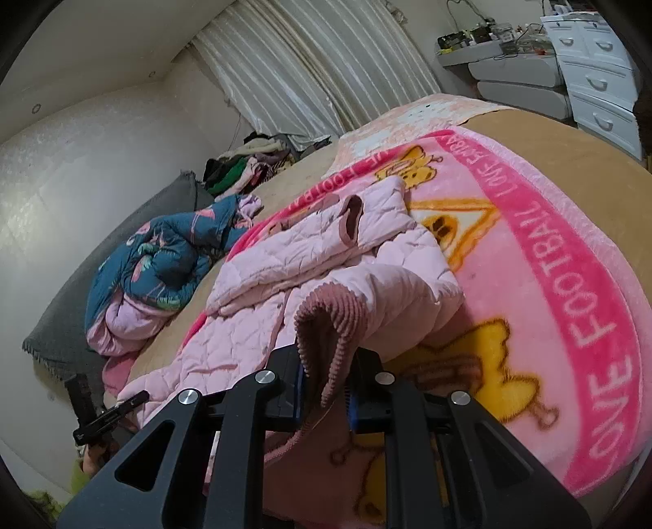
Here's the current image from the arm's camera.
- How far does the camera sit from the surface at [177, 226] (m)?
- Its depth is about 0.98 m.
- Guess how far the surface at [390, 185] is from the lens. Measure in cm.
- Depth: 45 cm.
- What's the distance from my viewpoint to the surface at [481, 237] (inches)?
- The camera is 12 in from the surface at [481, 237].
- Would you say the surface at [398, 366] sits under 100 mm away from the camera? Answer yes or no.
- no
